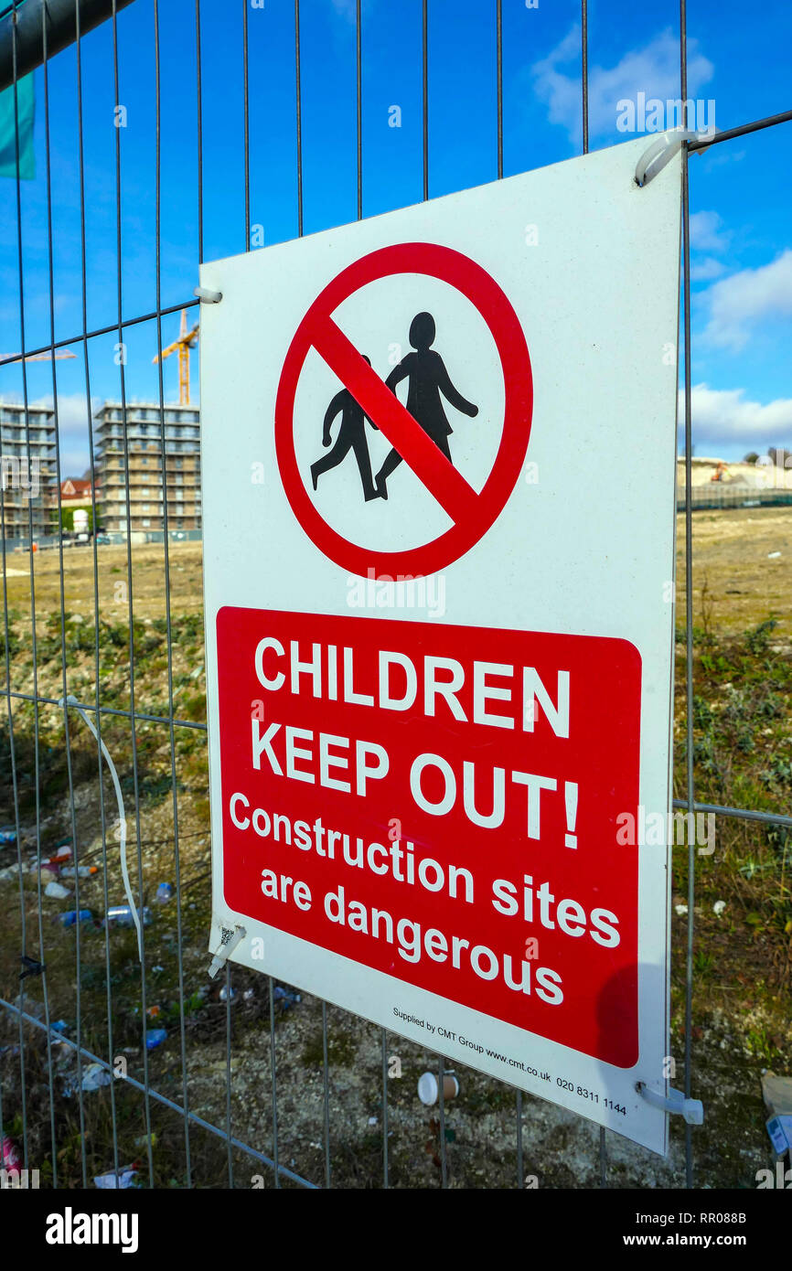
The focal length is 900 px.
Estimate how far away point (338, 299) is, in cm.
44.8
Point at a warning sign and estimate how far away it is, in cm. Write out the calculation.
Position in the image: (453, 626)
Edges: (445, 199), (468, 1062)
Span in pixels = √((468 - 445)² + (1062 - 199)²) = 863 px
Physical span ≈ 39.3 cm
Distance = focal length · physical span / span in pixels = 900 · 39.3 / 863 = 41.0 cm
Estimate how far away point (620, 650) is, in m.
0.367
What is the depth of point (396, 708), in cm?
43.3
